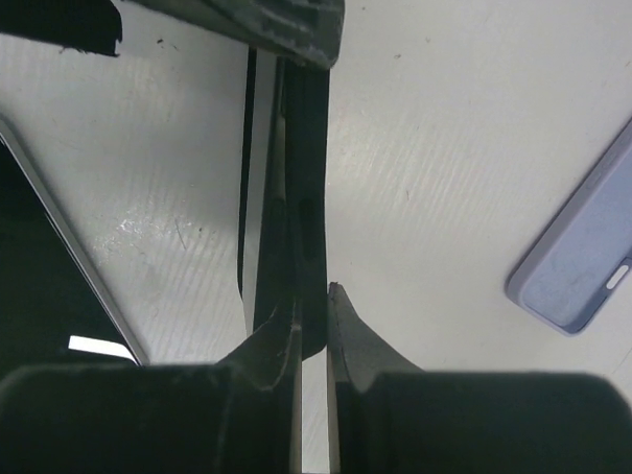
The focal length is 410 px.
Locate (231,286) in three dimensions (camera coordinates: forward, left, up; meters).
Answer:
(0.209, 0.043, -0.025)

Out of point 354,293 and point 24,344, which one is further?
point 354,293

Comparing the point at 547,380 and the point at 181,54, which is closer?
the point at 547,380

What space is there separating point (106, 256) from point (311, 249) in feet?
0.375

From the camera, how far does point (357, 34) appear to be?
0.599 feet

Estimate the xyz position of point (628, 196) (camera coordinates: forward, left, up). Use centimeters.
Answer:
(25.1, -19.6, 2.5)

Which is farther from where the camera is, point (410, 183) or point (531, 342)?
point (531, 342)

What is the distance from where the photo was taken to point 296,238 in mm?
122

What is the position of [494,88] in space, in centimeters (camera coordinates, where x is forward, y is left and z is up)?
(20.9, -9.2, 7.7)

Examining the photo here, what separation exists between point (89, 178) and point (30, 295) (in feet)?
0.192

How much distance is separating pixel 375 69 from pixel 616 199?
17.8 cm

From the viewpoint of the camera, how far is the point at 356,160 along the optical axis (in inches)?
7.99

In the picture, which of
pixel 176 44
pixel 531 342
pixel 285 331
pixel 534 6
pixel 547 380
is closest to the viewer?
pixel 547 380

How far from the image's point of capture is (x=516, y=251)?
0.252 m

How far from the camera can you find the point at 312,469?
10.76 inches

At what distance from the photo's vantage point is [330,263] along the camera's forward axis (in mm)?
219

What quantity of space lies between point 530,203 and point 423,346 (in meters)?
0.109

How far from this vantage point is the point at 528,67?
0.210 meters

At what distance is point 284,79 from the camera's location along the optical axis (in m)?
0.109

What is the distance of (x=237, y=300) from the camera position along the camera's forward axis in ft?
0.699

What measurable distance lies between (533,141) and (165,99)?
193mm

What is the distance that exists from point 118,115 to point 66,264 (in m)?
0.068

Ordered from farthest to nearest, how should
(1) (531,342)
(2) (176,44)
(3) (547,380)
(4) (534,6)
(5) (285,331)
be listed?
(1) (531,342), (4) (534,6), (2) (176,44), (5) (285,331), (3) (547,380)
